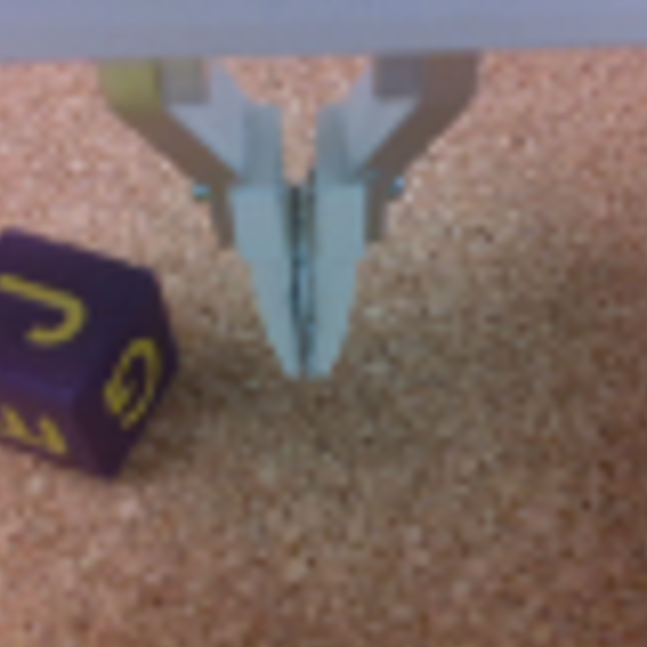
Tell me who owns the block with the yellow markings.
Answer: I can't tell who owns the block from a photo.
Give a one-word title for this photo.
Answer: Gripper
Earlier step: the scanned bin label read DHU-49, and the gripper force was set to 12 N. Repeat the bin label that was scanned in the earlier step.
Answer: The scanned bin label was DHU-49.
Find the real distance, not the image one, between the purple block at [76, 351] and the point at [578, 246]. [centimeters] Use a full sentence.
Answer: Between the purple block at [76, 351] and the point at [578, 246], the distance is 12.9 centimeters.
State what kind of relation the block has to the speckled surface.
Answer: Resting on top of it
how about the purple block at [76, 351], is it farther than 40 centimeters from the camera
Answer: no
